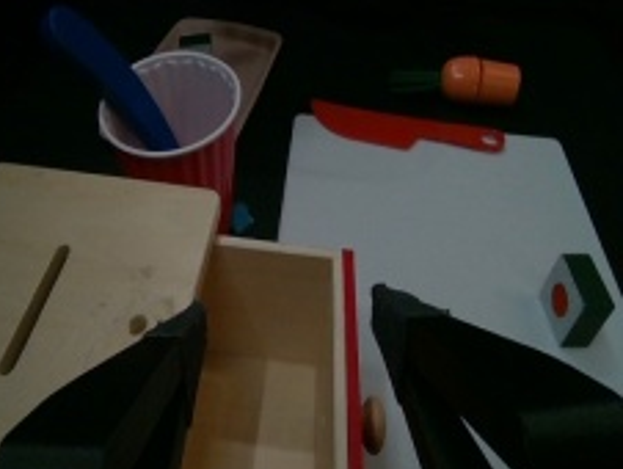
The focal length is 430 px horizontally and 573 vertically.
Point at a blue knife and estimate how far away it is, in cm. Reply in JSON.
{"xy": [84, 48], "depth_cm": 25.5}
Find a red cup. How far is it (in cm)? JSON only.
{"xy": [166, 97], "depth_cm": 31.9}
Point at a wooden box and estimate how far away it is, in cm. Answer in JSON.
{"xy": [73, 274], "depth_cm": 20.2}
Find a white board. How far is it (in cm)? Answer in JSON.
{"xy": [442, 219], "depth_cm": 35.3}
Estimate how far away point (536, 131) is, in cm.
41.6
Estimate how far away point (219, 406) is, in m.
0.265
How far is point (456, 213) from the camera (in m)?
0.356
